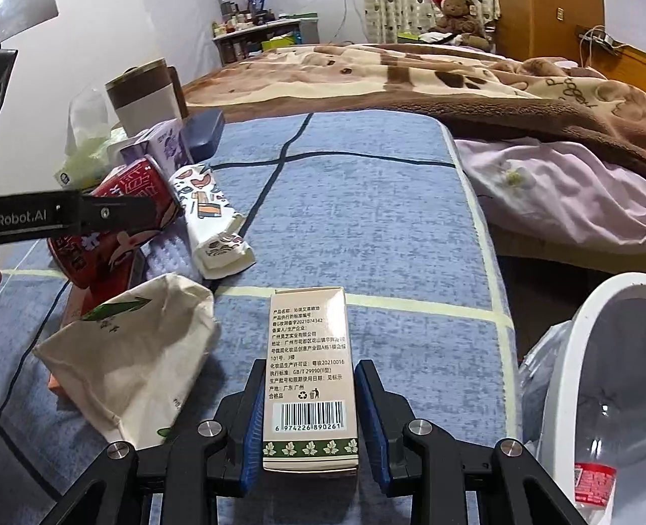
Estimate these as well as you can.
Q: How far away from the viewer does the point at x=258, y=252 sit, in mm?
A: Depth: 189 millimetres.
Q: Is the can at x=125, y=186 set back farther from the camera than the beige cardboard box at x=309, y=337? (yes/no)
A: yes
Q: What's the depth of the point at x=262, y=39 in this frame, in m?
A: Maybe 1.930 metres.
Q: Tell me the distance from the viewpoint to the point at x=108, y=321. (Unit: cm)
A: I'd estimate 11.3 centimetres.
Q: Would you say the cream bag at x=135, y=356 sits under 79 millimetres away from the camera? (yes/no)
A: no
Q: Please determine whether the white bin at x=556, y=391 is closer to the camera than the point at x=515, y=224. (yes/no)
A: yes
